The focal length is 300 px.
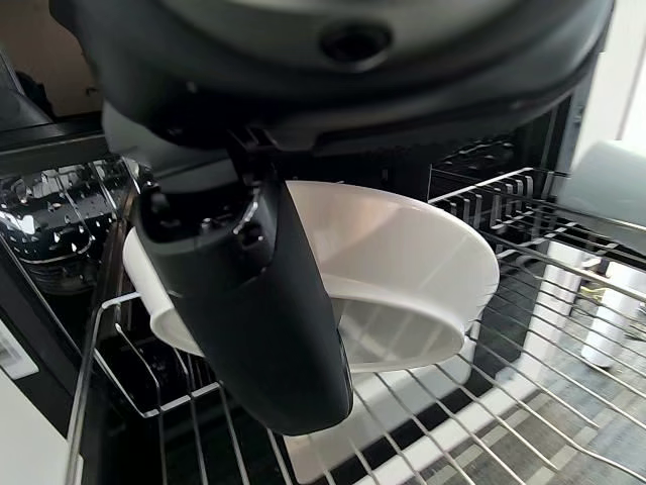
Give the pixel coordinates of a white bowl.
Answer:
[404, 283]

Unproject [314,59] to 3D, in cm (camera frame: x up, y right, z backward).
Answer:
(2.7, -0.1, -4.3)

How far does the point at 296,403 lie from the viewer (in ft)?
0.265

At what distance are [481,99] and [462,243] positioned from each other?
7.6cm

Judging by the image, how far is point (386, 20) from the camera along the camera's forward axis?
0.128ft

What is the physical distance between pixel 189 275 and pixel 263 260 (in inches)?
0.57

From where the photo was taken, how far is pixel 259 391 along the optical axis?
0.077m

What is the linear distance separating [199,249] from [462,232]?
9.5 centimetres

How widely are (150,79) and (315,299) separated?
53 millimetres

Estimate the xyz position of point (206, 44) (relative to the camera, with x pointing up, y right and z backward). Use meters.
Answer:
(0.029, -0.016, -0.042)

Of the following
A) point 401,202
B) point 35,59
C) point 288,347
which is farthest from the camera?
point 35,59

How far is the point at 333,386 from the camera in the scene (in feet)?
0.276

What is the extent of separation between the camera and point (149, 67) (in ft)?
0.146

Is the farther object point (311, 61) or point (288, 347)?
point (288, 347)

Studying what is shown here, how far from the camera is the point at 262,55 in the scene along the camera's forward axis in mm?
43

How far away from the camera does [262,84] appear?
0.045 metres

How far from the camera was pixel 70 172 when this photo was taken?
0.486ft

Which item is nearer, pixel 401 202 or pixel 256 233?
pixel 256 233
